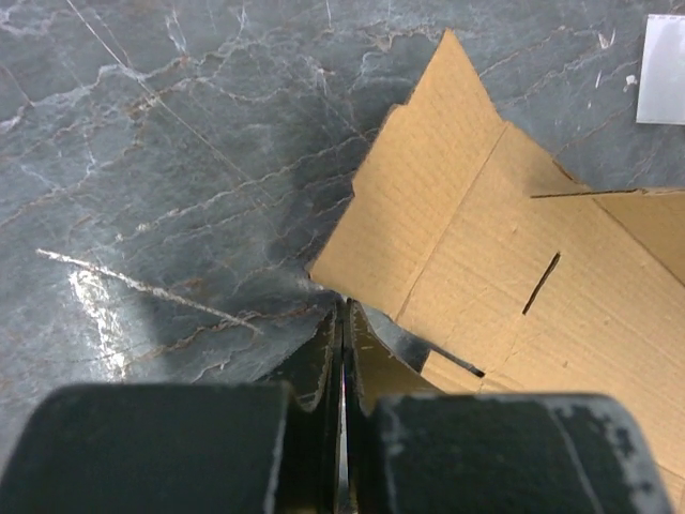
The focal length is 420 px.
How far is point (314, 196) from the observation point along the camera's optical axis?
0.482 feet

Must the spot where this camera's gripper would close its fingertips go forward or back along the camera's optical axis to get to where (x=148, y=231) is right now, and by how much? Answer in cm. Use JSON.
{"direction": "back", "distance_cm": 2.1}

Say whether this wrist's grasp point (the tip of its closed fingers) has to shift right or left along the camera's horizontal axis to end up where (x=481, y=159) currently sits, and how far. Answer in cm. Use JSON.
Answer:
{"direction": "right", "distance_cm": 5.3}

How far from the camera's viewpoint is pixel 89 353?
0.124 meters

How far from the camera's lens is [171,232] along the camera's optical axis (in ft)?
0.427

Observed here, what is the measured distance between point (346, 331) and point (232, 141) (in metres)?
0.072

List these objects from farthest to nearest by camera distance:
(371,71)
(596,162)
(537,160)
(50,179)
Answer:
(596,162) → (537,160) → (371,71) → (50,179)

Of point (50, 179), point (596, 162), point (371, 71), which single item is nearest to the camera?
point (50, 179)

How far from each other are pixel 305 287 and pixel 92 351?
68 millimetres

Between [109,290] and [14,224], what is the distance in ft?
0.098

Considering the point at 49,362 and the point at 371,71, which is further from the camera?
the point at 371,71

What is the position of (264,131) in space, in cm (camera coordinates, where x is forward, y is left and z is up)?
(13.9, 2.8, 4.2)

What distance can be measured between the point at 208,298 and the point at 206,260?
12 mm

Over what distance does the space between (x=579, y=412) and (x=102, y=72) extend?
14.1 cm

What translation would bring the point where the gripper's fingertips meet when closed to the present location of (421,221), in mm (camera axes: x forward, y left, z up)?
(3, -28, 33)

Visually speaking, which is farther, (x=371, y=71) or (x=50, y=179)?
(x=371, y=71)

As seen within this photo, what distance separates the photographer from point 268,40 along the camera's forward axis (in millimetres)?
137

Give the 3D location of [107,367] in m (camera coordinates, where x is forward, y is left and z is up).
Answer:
(0.126, 0.073, -0.033)

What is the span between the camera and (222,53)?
132 millimetres

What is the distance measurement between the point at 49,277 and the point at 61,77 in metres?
0.056

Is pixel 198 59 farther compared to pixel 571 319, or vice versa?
pixel 571 319

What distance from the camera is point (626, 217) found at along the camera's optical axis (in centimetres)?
18.2

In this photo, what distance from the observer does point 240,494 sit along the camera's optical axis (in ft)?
0.096

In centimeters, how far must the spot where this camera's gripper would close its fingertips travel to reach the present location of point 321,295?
1.0

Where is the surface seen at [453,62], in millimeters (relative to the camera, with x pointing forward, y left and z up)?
(135, -34, 63)

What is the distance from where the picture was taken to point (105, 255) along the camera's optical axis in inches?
4.87

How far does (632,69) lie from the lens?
20.3cm
